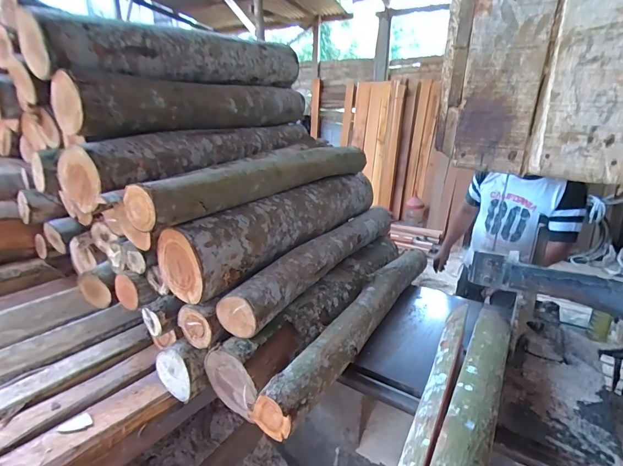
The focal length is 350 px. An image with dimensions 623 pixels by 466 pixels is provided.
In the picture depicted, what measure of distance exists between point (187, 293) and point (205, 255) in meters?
0.151

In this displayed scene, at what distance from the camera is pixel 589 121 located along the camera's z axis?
20.43 inches

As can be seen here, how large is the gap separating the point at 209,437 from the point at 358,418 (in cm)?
58.5

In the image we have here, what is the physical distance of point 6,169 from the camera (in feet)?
5.344

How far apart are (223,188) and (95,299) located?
675mm

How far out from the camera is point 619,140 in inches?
19.95

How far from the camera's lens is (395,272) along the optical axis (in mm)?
1444

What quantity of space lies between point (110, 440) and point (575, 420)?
124.9 cm

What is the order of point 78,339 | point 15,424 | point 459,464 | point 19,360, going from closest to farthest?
point 459,464, point 15,424, point 19,360, point 78,339

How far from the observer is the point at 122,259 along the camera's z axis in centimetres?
116.4

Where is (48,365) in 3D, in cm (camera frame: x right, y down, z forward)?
(-88.6, 44.5, 117.4)

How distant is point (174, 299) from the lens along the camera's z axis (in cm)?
111.5

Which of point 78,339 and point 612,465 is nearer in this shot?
point 612,465

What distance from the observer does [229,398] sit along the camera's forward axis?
1.035 metres

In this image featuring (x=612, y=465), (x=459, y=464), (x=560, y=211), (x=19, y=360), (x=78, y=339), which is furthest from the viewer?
(x=560, y=211)

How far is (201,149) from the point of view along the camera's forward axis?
3.999ft

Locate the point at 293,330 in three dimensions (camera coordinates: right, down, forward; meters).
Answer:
(-0.058, 0.308, 1.099)

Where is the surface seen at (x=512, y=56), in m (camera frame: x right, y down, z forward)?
(0.313, -0.275, 0.544)

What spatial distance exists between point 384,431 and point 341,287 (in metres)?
0.540

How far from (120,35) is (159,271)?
69.5cm

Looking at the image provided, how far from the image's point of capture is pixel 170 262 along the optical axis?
1022 millimetres

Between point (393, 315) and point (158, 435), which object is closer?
point (158, 435)

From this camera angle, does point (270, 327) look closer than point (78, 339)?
Yes
